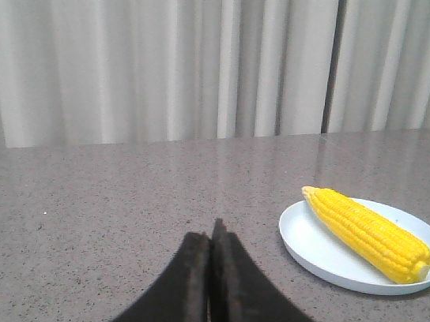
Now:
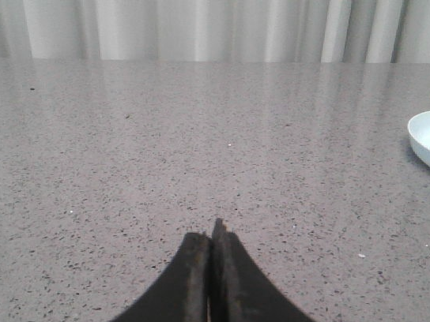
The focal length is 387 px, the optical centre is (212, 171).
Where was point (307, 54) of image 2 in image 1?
[205, 127]
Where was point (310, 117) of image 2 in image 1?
[206, 207]
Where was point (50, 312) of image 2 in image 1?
out of view
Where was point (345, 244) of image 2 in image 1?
out of view
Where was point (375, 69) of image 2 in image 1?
[262, 142]
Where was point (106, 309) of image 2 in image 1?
out of view
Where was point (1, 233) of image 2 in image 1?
out of view
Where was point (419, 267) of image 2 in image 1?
out of view
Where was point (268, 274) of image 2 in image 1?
out of view
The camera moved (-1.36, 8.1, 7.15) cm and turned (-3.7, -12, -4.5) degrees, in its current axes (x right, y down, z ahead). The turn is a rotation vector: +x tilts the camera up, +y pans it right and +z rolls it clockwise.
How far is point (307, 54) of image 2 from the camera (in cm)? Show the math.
Match in image 1: (205, 127)
Lens distortion: small
With the camera's turn undone = (205, 127) rotated by (3.7, 12, 4.5) degrees = (292, 103)
Disparity in y = 103 - 54 = 49 px
Pixels from centre = 103 - 171 = -68 px
Depth = (focal length * move down - pixels from centre * move ahead) / disparity = (387 * 8.1 - (-68) * 7.15) / 49 = (3134.7 - (-486.2)) / 49 = 3620.9 / 49 = 73.9 cm
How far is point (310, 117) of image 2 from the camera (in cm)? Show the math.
Match in image 1: (206, 207)
Lens distortion: small
With the camera's turn undone = (206, 207) rotated by (3.7, 12, 4.5) degrees = (286, 185)
Disparity in y = 185 - 117 = 68 px
Pixels from centre = 185 - 171 = 14 px
Depth = (focal length * move down - pixels from centre * move ahead) / disparity = (387 * 8.1 - 14 * 7.15) / 68 = (3134.7 - 100.1) / 68 = 3034.6 / 68 = 44.6 cm
